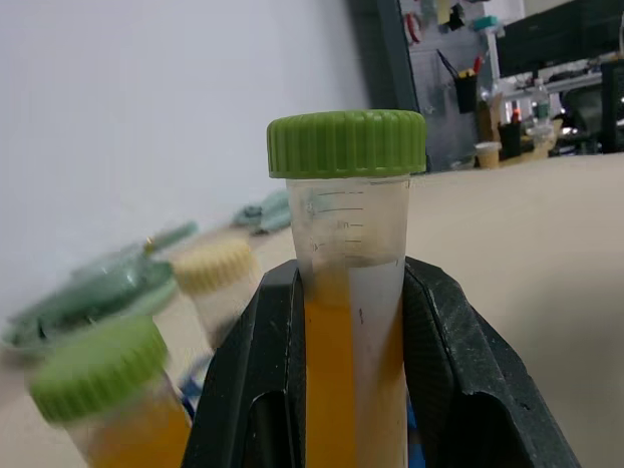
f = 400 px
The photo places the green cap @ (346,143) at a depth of 6.9 cm.
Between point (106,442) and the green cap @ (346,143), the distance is 9.8 cm.
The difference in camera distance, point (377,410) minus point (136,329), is -2.9 cm.
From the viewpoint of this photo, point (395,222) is 7.9 cm away.
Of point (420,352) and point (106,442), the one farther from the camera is point (106,442).
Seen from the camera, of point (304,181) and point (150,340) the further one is point (150,340).
